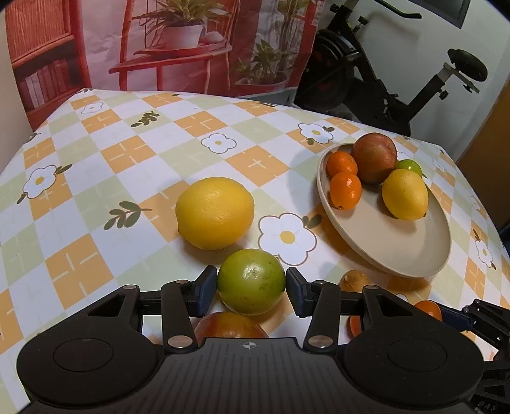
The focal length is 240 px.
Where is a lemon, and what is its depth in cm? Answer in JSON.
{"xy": [215, 212], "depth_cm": 16.2}
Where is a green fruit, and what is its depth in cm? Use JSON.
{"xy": [251, 281], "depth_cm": 13.3}
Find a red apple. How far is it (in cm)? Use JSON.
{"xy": [229, 325], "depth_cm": 11.3}
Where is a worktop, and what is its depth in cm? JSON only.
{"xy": [127, 159], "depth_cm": 24.3}
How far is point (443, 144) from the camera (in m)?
0.98
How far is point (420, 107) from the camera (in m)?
0.80
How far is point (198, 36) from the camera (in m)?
0.61
